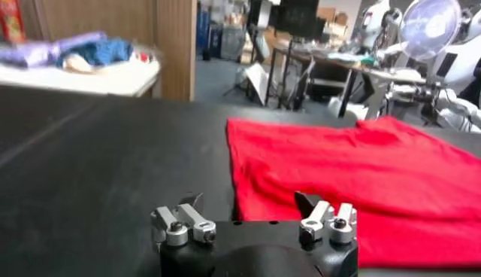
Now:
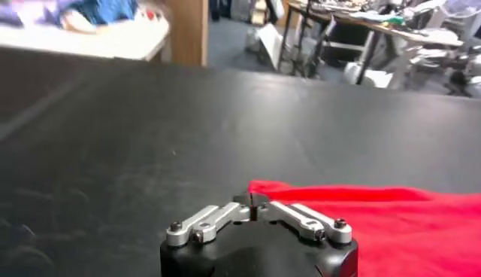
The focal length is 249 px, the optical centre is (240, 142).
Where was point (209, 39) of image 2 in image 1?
[199, 77]
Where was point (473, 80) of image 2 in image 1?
[440, 113]
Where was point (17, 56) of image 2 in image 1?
[21, 93]
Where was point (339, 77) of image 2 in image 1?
[323, 111]
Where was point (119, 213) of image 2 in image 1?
[108, 220]
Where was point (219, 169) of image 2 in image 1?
[197, 186]
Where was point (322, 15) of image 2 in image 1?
[302, 56]
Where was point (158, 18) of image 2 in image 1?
[151, 59]
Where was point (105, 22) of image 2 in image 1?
[102, 64]
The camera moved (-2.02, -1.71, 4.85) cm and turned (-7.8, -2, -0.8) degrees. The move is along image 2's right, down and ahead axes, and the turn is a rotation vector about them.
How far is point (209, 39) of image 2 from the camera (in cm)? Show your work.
Same point in image 1: (199, 77)
Lens distortion: small
With the camera's turn undone = (199, 77) rotated by (7.8, 2, 0.8) degrees = (207, 39)
Parallax in x = 207 - 209 = -2 px, too small to triangulate
Estimated depth ≈ 383.8 cm
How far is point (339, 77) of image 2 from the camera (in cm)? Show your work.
Same point in image 1: (323, 111)
Lens distortion: small
With the camera's turn undone = (323, 111) rotated by (7.8, 2, 0.8) degrees = (336, 76)
Parallax in x = 336 - 339 = -3 px, too small to triangulate
Estimated depth ≈ 308.7 cm
